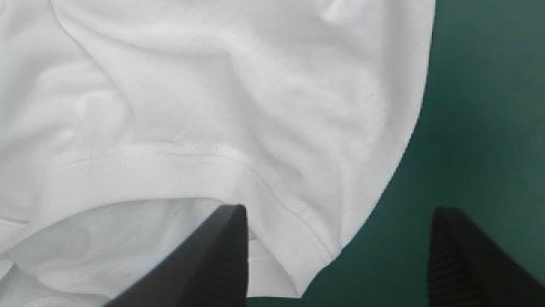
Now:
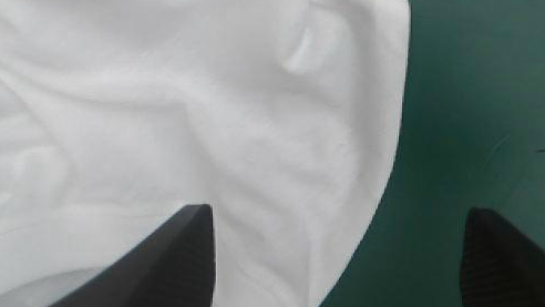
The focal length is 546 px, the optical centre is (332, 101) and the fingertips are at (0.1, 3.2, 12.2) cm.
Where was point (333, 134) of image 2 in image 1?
[365, 84]
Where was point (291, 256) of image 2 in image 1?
[326, 193]
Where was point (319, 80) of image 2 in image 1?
[352, 32]
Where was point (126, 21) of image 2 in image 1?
out of view
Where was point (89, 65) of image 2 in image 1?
[144, 16]
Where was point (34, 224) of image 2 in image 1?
[96, 158]
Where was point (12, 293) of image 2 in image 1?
[77, 217]
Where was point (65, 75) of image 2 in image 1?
[123, 26]
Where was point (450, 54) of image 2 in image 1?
[474, 7]
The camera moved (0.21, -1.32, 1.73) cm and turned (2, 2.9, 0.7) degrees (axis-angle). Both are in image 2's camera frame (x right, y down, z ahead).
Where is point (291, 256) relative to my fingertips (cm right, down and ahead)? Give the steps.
In image 1: (326, 193)
Lens distortion: small
Without the rotation = (326, 193) rotated by (-2, -2.9, -0.7) degrees = (299, 213)
Parallax in y = 213 − 256 = -43 px
Pixels from centre = 213 − 101 = 112 px
Depth = (focal length × move down − pixels from centre × move ahead) ÷ parallax = (546 × (-1.32) − 112 × 1.73) ÷ (-43) = (-720.72 − 193.76) ÷ (-43) = -914.48 ÷ (-43) = 21.3 cm
Right of the camera = (x − centre x) × depth ÷ focal length = (291 − 332) × 21.3 ÷ 546 = -1.6 cm
Down from the camera = (y − centre y) × depth ÷ focal length = (256 − 101) × 21.3 ÷ 546 = 6.0 cm
Offset = (right, down, depth) − fingertips = (-1.6, 6.0, 21.3) − (0.1, 3.2, 12.2) = (-1.7, 2.8, 9.1) cm
Is that point where the fingertips would close? no
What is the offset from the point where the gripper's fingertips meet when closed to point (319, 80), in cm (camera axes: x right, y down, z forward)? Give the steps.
In image 1: (352, 32)
Lens distortion: small
Without the rotation = (352, 32) rotated by (-2, -2.9, -0.7) degrees = (324, 51)
Parallax in y = 51 − 80 = -29 px
Pixels from centre = 51 − 101 = -50 px
Depth = (focal length × move down − pixels from centre × move ahead) ÷ parallax = (546 × (-1.32) − (-50) × 1.73) ÷ (-29) = (-720.72 − (-86.5)) ÷ (-29) = -634.22 ÷ (-29) = 21.9 cm
Right of the camera = (x − centre x) × depth ÷ focal length = (319 − 332) × 21.9 ÷ 546 = -0.5 cm
Down from the camera = (y − centre y) × depth ÷ focal length = (80 − 101) × 21.9 ÷ 546 = -0.8 cm
Offset = (right, down, depth) − fingertips = (-0.5, -0.8, 21.9) − (0.1, 3.2, 12.2) = (-0.6, -4.0, 9.7) cm
Is that point where the fingertips would close? no
